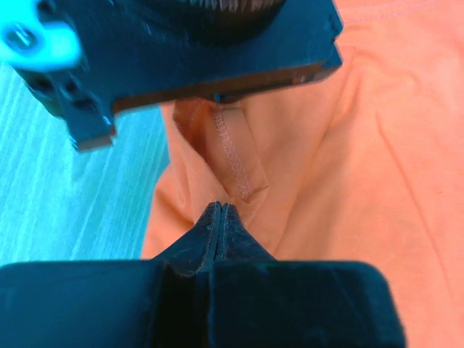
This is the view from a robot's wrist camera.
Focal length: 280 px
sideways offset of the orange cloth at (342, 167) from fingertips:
right by 8 cm
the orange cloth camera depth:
19 cm
